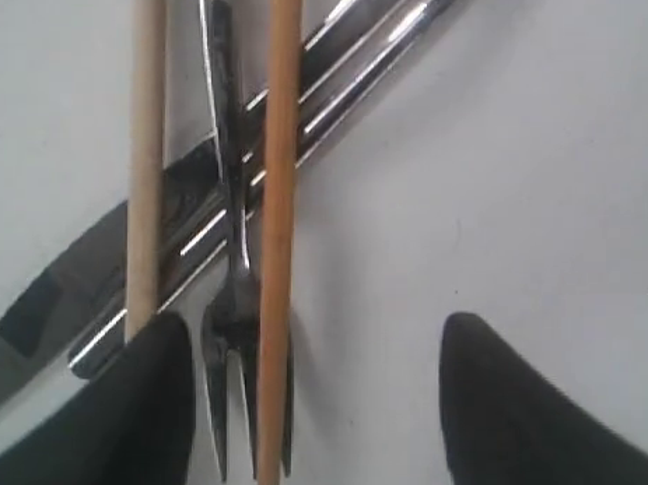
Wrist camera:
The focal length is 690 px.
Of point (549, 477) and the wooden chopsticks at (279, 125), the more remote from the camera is the wooden chopsticks at (279, 125).
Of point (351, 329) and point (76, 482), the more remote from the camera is point (351, 329).
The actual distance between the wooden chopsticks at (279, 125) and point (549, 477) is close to 10.2 cm.
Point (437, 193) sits 18.0 cm from the camera.
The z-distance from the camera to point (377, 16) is 16.6 cm.
